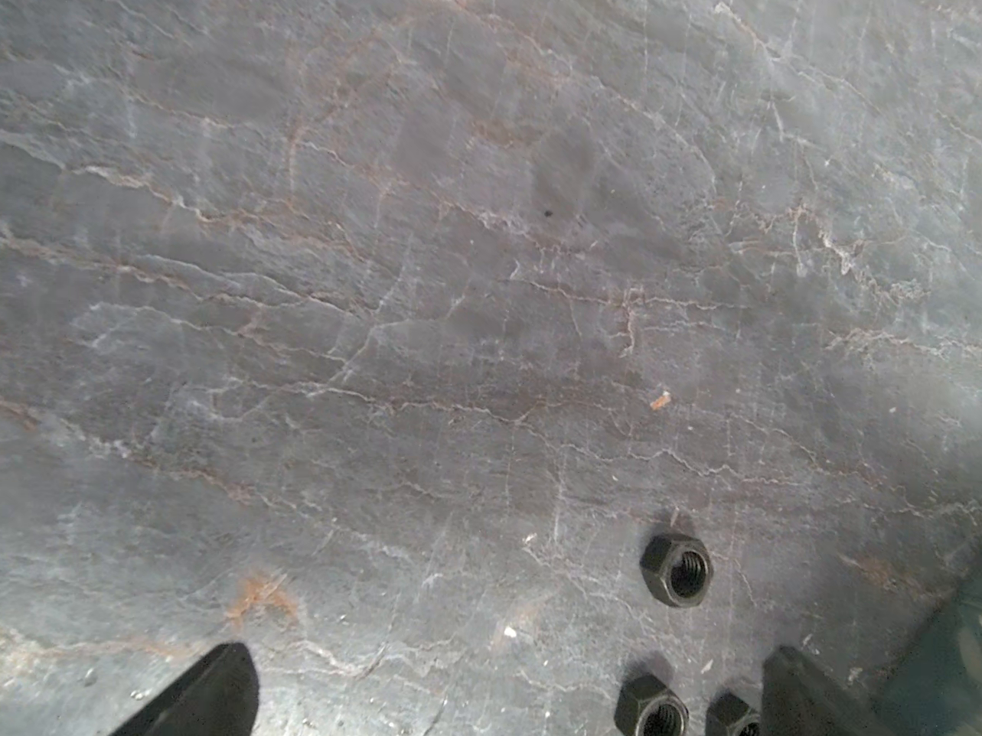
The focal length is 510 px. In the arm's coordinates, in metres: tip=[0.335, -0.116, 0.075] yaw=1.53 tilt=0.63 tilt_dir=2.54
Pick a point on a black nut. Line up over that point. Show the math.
Black nut: pixel (653, 714)
Where the gripper would land: (423, 578)
Offset right in the picture ≈ 0.079 m
Offset up in the picture ≈ -0.050 m
Picture right, in the arm's axes = (cos(yaw), sin(yaw)) = (cos(1.53), sin(1.53)) = (0.041, 0.999)
Picture up, in the arm's axes = (-sin(yaw), cos(yaw)) = (-0.999, 0.041)
Move = offset right * picture right + offset up * picture up = 0.079 * (0.041, 0.999) + (-0.050) * (-0.999, 0.041) = (0.053, 0.077) m
Goal = tip + move = (0.335, -0.116) + (0.053, 0.077) = (0.388, -0.039) m
Length of the move = sqrt(0.053^2 + 0.077^2) = 0.093 m
Already lined up (within 0.02 m)? 0.093 >= 0.02, so no
